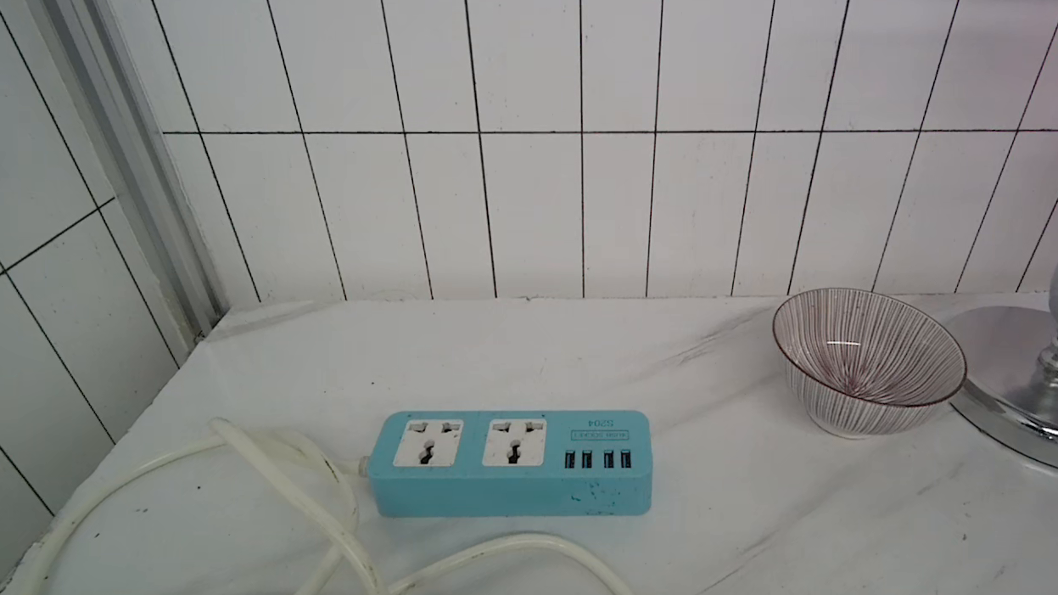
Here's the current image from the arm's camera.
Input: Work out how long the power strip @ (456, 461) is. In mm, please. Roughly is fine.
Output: I make the power strip @ (456, 461) about 153 mm.
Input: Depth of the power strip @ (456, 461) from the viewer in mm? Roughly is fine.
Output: Depth: 309 mm.
